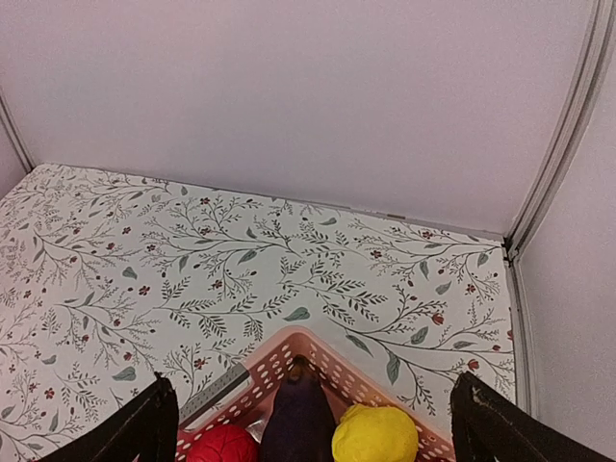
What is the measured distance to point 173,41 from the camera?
0.406 meters

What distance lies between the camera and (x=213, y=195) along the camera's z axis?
0.551 meters

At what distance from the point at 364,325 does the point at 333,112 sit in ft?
0.933

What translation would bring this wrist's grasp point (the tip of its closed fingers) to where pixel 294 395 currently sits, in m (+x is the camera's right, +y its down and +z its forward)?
(-0.015, 0.092, 0.167)

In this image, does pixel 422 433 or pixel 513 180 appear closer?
pixel 422 433

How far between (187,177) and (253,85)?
0.246 metres

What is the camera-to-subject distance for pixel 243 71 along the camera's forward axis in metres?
0.422

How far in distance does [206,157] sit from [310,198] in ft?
0.645

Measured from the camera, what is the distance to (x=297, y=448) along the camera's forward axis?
0.218 m

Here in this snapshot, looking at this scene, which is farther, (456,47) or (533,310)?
(533,310)

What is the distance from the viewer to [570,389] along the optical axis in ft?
0.819

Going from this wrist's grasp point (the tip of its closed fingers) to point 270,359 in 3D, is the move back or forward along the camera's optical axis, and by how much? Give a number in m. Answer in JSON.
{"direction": "forward", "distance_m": 0.182}

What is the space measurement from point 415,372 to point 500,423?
0.297 metres

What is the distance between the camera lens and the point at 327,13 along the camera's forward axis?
1.120 ft

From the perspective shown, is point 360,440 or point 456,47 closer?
point 360,440

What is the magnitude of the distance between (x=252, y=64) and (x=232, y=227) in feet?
0.800

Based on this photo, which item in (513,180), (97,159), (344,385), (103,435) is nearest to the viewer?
(103,435)

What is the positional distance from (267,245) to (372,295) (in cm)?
16.4

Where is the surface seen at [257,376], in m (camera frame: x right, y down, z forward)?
(-0.047, 0.133, 0.272)

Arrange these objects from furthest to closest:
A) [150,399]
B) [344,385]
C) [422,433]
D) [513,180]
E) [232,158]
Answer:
1. [232,158]
2. [513,180]
3. [344,385]
4. [422,433]
5. [150,399]

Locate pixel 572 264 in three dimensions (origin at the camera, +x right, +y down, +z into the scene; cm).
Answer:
(32.9, 4.4, 31.8)

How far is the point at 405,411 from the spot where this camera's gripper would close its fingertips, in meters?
0.176

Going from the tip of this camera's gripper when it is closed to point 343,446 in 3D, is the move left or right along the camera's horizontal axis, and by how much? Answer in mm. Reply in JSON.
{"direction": "right", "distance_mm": 23}

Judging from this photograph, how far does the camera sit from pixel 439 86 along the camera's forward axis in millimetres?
369

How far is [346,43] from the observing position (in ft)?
1.190

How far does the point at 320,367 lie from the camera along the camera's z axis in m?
0.297

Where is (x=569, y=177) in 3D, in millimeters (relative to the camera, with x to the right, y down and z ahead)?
(360, -71, 352)
